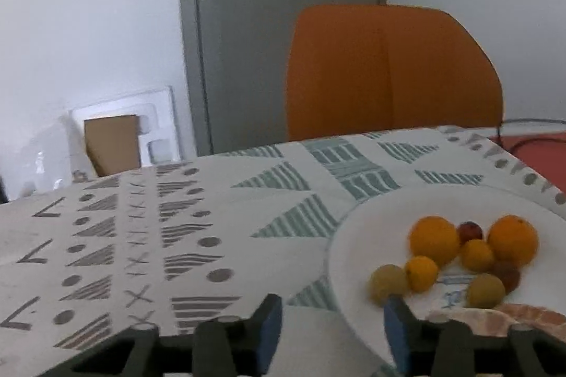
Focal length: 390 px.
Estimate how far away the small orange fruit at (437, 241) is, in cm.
29.8
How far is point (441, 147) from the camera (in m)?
0.474
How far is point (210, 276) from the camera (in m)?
0.273
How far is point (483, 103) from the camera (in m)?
0.752
